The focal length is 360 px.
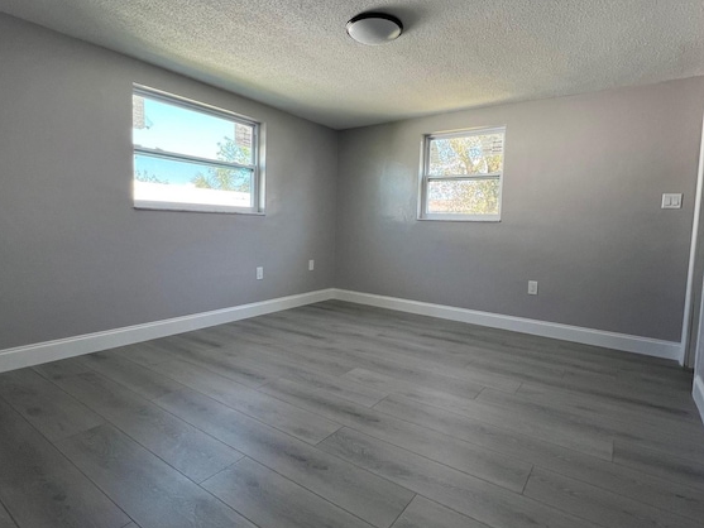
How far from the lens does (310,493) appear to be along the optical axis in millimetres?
1324

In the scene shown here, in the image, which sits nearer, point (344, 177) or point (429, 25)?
point (429, 25)

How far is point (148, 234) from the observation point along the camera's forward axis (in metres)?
2.89

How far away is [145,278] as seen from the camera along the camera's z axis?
9.55ft

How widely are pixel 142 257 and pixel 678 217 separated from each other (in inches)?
167

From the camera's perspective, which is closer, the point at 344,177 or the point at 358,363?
the point at 358,363

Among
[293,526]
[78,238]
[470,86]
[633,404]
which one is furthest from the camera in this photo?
[470,86]

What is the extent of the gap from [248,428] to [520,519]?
1177 millimetres

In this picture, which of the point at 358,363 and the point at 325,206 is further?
the point at 325,206

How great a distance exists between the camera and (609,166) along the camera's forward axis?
2.95 meters

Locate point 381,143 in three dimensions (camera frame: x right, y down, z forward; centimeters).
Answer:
(36, -147, 423)

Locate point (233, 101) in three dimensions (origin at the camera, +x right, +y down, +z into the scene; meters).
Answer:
(-1.14, -1.57, 3.38)

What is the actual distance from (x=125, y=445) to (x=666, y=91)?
13.8 feet

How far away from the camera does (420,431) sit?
68.3 inches

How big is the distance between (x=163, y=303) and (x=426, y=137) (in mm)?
3156

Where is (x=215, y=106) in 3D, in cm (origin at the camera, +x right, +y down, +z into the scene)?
(-125, -145, 324)

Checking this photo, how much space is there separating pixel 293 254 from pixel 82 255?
207 cm

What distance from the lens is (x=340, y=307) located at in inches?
169

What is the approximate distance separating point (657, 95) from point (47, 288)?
4.71 metres

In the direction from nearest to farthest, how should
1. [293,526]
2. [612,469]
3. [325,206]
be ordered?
1. [293,526]
2. [612,469]
3. [325,206]

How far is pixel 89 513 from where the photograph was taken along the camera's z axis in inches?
48.3

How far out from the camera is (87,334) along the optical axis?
2624 millimetres

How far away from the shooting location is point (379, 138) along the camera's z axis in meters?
4.23
